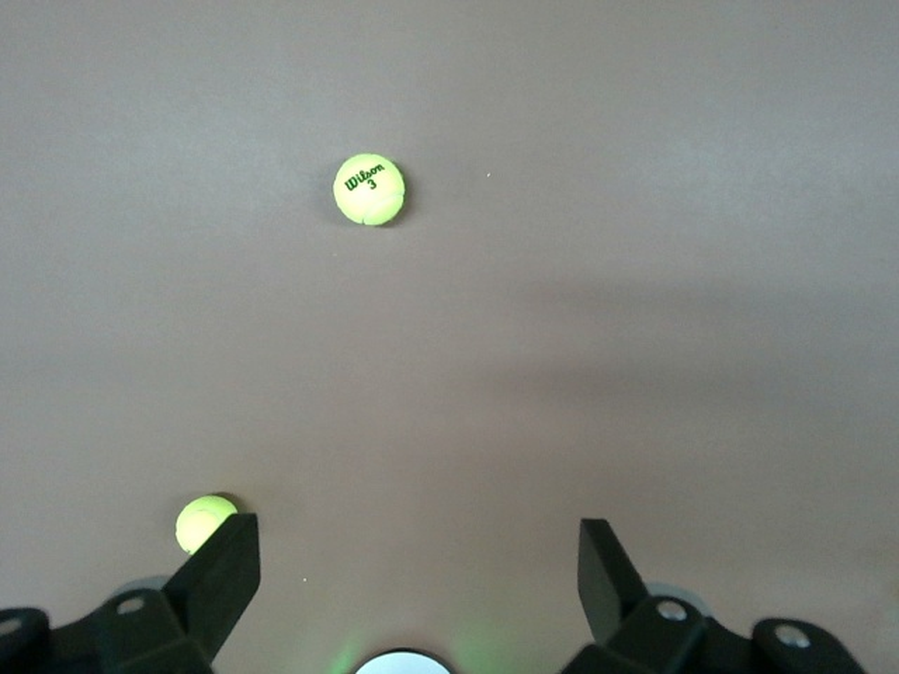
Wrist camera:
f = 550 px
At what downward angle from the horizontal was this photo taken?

78 degrees

